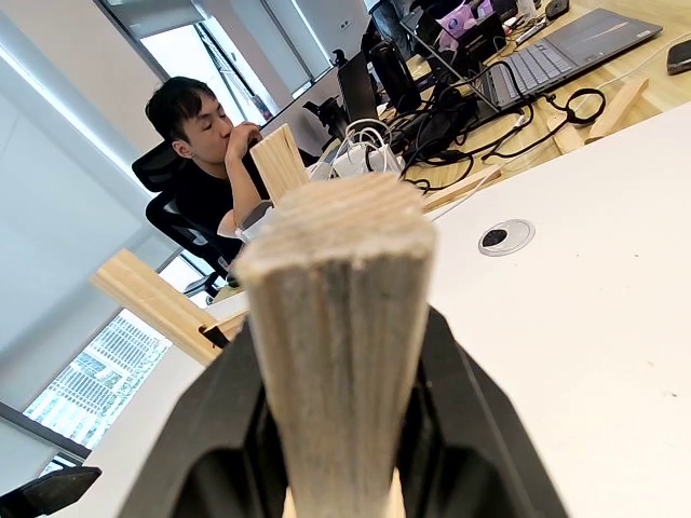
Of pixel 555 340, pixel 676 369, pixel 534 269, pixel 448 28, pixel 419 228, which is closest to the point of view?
pixel 419 228

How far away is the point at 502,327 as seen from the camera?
27.9cm

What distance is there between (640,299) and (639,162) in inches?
6.91

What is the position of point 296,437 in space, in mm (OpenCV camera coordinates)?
(-10, 31, 65)

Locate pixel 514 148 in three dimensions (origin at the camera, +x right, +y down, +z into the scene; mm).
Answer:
(257, -198, 500)

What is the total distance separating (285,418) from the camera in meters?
0.063

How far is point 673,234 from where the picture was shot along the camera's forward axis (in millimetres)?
247

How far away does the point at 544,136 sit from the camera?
47.3 cm

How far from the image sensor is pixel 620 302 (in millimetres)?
236

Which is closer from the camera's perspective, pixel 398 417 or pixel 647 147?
pixel 398 417

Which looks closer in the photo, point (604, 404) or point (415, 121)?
point (604, 404)

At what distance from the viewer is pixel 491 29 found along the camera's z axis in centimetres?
96.4

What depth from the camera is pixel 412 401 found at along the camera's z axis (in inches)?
2.53

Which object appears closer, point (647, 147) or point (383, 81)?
point (647, 147)

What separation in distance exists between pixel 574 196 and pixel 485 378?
0.360 m

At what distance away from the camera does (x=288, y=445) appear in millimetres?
66

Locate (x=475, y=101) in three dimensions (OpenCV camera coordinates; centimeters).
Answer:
(28.1, -38.2, 71.0)

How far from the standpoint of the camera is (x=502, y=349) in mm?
265

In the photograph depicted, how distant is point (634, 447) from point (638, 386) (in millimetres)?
37

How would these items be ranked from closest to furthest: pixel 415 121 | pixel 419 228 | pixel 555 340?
pixel 419 228
pixel 555 340
pixel 415 121

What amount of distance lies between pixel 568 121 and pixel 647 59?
0.150 meters

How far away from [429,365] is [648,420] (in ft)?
0.657

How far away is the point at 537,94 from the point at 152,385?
903mm
